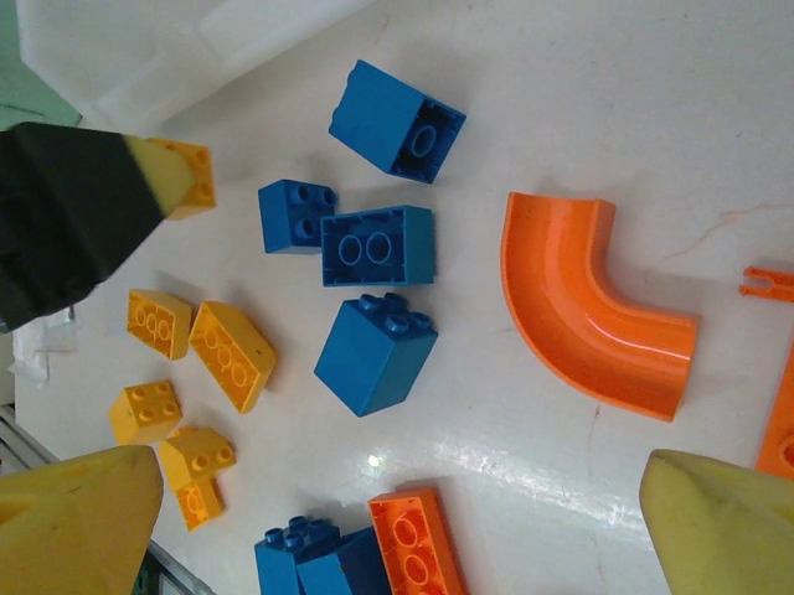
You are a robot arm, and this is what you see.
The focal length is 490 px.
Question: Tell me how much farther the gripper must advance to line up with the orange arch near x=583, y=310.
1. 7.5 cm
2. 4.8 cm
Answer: 1

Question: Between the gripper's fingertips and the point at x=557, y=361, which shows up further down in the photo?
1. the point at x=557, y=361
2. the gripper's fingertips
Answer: 2

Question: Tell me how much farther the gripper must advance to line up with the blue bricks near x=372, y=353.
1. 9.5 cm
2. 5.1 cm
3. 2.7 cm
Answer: 1

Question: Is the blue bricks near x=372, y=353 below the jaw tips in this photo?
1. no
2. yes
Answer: 1

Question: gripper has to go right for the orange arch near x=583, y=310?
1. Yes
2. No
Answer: 1

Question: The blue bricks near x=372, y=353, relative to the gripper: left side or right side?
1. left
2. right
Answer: 1

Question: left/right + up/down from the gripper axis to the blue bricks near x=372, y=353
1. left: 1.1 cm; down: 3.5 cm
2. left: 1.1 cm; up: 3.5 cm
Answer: 1

